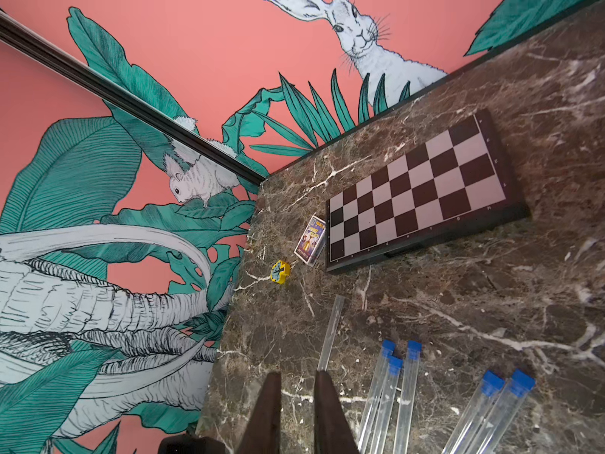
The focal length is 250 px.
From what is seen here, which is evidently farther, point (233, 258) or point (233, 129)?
point (233, 258)

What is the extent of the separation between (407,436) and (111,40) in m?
0.842

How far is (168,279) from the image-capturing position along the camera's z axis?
2.255ft

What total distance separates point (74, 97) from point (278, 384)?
834 millimetres

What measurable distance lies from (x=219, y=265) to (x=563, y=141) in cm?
76.8

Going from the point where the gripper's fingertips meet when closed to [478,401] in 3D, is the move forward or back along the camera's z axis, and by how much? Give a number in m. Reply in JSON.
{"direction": "forward", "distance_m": 0.168}

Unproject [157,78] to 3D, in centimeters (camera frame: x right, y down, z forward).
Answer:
(-34.8, -33.2, 60.7)

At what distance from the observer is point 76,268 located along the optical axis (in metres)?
0.565

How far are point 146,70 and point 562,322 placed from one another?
820mm

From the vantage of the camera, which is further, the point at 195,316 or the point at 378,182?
the point at 195,316

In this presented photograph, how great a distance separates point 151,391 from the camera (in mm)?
623

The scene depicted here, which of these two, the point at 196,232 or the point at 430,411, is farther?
the point at 196,232

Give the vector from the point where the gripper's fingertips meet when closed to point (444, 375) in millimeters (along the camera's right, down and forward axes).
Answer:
(165, 106, 199)

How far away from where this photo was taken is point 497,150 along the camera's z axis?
12.12 inches

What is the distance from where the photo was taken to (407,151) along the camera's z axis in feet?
1.459

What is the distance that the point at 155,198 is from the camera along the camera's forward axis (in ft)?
2.283

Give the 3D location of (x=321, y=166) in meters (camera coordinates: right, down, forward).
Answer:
(0.047, -0.137, 0.625)

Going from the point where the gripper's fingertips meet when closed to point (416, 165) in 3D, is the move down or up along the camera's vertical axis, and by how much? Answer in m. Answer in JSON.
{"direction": "up", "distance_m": 0.138}

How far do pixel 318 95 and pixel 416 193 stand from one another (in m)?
0.317

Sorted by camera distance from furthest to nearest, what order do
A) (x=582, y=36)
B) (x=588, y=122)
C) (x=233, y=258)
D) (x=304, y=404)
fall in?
(x=233, y=258)
(x=304, y=404)
(x=582, y=36)
(x=588, y=122)

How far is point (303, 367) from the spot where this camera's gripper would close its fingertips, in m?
0.401

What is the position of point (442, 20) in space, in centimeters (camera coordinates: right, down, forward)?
(20.9, -28.7, 39.4)

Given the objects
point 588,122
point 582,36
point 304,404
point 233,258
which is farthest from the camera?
point 233,258

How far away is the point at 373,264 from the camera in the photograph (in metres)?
0.415

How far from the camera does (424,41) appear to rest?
424mm

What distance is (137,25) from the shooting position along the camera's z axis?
0.501 meters

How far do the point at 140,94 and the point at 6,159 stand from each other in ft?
1.022
